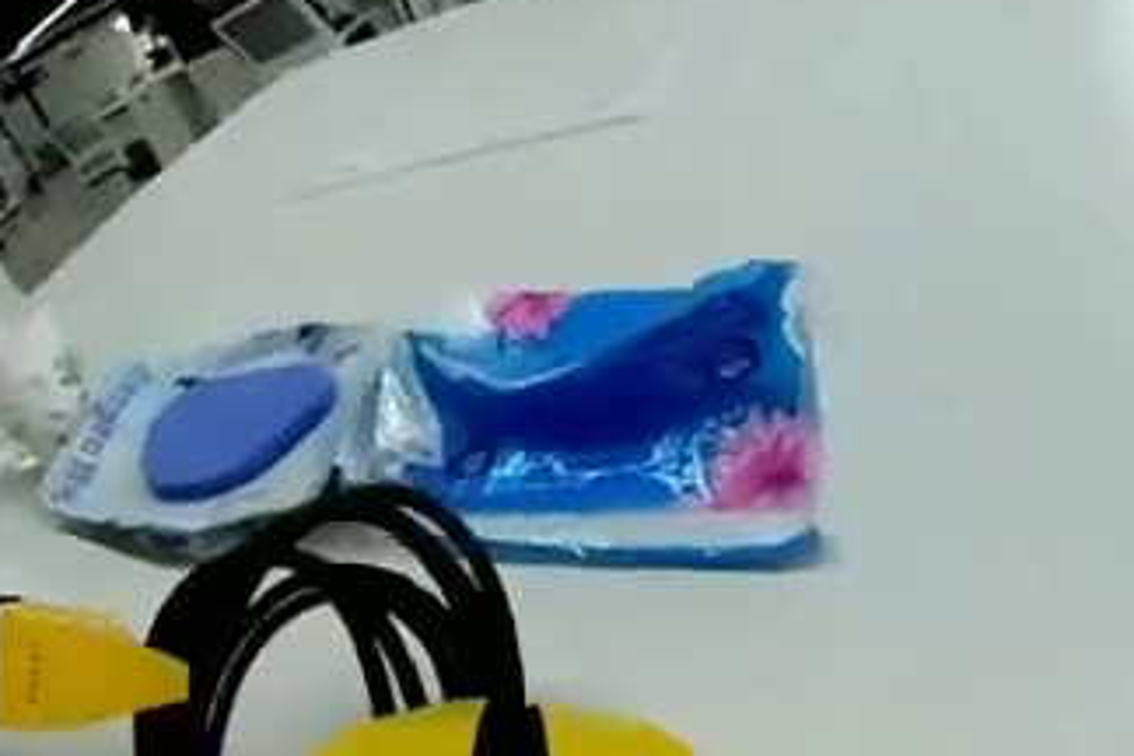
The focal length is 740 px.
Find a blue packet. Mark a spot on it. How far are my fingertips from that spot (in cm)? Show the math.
Where the fingertips would meet: at (564, 679), depth ≈ 12.8 cm
Blue packet: at (603, 428), depth ≈ 21.6 cm
Ahead = object depth - fingertip depth = 21.6 - 12.8 = 8.8 cm
Right of the fingertips ≈ 1.8 cm
Down from the fingertips ≈ -4.1 cm
Total distance = √(ahead² + right² + down²) = √(8.8² + 1.8² + (-4.1)²) = 9.9 cm
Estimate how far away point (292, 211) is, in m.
0.526
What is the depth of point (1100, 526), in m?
0.132
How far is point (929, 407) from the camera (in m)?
0.182
